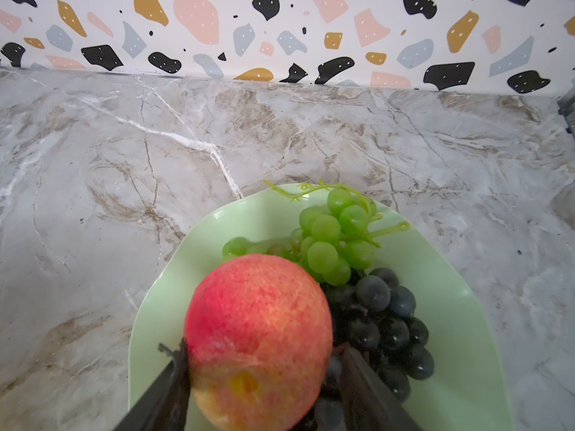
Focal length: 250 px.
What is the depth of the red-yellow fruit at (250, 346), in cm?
9.1
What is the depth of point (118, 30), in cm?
34.2
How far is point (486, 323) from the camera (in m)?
0.156
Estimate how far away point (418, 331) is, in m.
0.156
